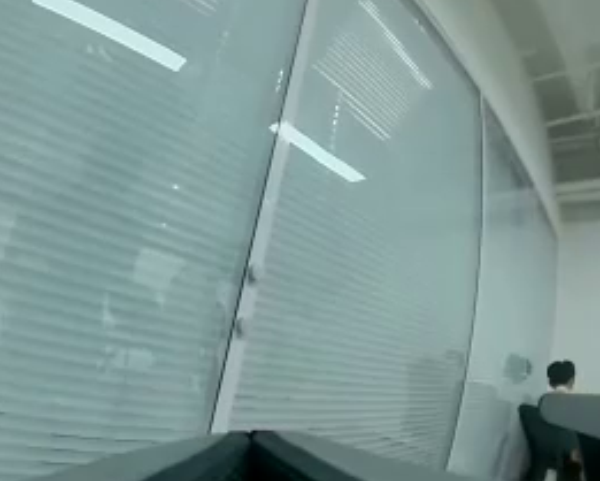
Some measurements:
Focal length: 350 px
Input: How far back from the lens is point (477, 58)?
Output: 172.8 cm
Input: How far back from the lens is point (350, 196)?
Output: 82.3 cm
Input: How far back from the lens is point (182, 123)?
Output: 55.1 cm
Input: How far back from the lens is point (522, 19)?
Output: 237.0 cm
